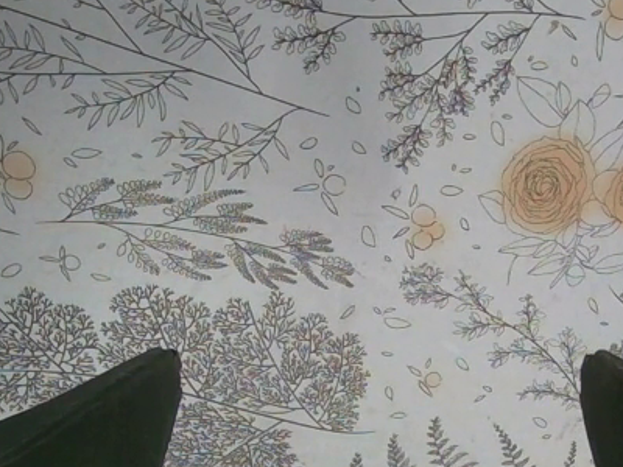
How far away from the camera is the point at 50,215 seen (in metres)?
0.24

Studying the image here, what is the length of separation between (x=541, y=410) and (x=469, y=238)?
9.2 centimetres

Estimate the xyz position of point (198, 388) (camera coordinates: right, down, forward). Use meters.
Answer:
(-0.044, 0.061, 0.267)

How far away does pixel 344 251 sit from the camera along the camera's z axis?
258 millimetres

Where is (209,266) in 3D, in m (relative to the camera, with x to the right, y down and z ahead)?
(-0.037, 0.013, 0.253)

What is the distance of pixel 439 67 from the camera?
9.53 inches

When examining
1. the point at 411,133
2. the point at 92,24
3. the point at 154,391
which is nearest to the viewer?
the point at 154,391

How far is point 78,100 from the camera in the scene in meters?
0.23

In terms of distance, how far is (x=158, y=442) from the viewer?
0.460 ft

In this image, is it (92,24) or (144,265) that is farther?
(144,265)

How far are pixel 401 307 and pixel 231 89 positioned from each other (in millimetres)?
105

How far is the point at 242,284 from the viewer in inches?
10.10

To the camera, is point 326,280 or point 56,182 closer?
point 56,182

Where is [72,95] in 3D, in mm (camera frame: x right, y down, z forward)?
(-77, -45, 232)

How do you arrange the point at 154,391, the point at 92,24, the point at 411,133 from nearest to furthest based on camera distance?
1. the point at 154,391
2. the point at 92,24
3. the point at 411,133

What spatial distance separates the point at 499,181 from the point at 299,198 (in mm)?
78

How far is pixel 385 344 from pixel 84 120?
138mm

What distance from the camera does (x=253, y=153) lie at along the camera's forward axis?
244mm

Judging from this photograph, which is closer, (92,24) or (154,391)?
(154,391)

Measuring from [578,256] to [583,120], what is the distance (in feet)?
0.18

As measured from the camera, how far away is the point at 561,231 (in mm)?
265

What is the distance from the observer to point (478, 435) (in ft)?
0.95

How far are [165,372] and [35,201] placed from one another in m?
0.12
